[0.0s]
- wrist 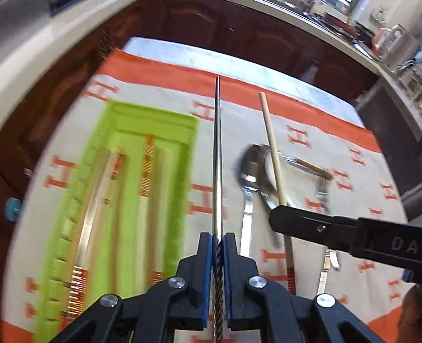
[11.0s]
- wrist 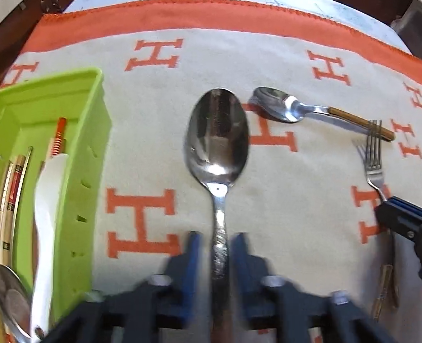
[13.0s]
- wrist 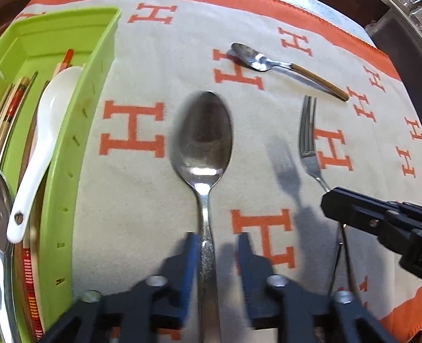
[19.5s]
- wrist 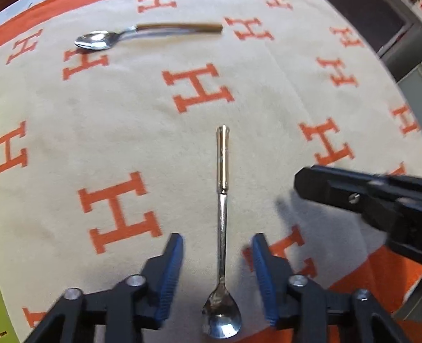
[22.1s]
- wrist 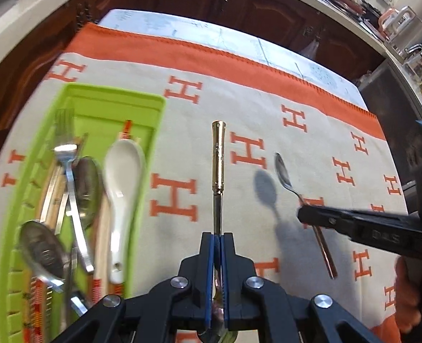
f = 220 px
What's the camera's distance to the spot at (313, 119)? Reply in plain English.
The picture puts the spot at (313, 119) at a depth of 34.0 cm.
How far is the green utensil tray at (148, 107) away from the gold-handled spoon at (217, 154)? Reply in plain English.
Between the green utensil tray at (148, 107) and the gold-handled spoon at (217, 154), the distance is 11.8 cm.
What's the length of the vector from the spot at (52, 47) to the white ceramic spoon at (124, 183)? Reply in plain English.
Measured in 3D, the distance from the spot at (52, 47) to the white ceramic spoon at (124, 183) is 34.8 cm.
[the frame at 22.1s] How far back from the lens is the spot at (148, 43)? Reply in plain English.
The estimated depth of the spot at (148, 43) from the camera is 30.5 cm.
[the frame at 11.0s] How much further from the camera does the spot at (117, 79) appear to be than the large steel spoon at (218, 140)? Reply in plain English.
Taking the large steel spoon at (218, 140) as the reference, the spot at (117, 79) is farther away by 3.6 cm.
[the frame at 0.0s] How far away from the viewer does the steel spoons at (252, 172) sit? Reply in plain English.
Relative to the camera, the steel spoons at (252, 172) sit at a depth of 28.1 cm.
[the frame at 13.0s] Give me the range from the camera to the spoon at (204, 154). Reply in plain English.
Seen from the camera, the spoon at (204, 154) lies at a depth of 14.5 cm.
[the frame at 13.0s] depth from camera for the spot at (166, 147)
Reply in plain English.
The spot at (166, 147) is at a depth of 14.8 cm.
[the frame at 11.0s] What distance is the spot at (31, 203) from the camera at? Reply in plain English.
The spot at (31, 203) sits 12.2 cm from the camera.
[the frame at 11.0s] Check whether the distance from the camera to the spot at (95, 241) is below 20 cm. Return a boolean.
true
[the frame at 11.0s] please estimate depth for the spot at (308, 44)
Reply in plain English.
The estimated depth of the spot at (308, 44) from the camera is 19.9 cm.
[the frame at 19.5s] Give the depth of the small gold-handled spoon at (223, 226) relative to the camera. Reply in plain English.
The distance from the camera to the small gold-handled spoon at (223, 226) is 13.8 cm.
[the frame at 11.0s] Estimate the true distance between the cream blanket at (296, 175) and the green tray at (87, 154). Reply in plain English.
The cream blanket at (296, 175) and the green tray at (87, 154) sit about 13.3 cm from each other.
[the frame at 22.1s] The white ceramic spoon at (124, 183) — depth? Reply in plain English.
Relative to the camera, the white ceramic spoon at (124, 183) sits at a depth of 18.8 cm.
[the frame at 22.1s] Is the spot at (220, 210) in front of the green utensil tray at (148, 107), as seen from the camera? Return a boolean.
true
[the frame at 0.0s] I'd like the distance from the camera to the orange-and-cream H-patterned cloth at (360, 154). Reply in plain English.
The depth of the orange-and-cream H-patterned cloth at (360, 154) is 42.7 cm.
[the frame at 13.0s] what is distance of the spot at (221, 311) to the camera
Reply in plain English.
Relative to the camera, the spot at (221, 311) sits at a depth of 12.1 cm.
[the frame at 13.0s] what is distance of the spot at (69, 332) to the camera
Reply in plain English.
The z-distance from the camera to the spot at (69, 332) is 4.6 cm.
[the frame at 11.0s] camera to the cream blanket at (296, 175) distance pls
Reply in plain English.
The cream blanket at (296, 175) sits 14.3 cm from the camera.
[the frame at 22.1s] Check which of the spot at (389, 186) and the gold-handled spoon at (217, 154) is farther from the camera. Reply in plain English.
Of the spot at (389, 186) and the gold-handled spoon at (217, 154), the more distant from the viewpoint is the spot at (389, 186).
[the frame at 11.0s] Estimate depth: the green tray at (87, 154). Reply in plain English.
The green tray at (87, 154) has a depth from the camera of 11.2 cm.
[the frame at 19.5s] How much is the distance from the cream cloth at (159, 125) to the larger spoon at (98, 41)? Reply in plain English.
The 3D distance between the cream cloth at (159, 125) and the larger spoon at (98, 41) comes to 11.7 cm.
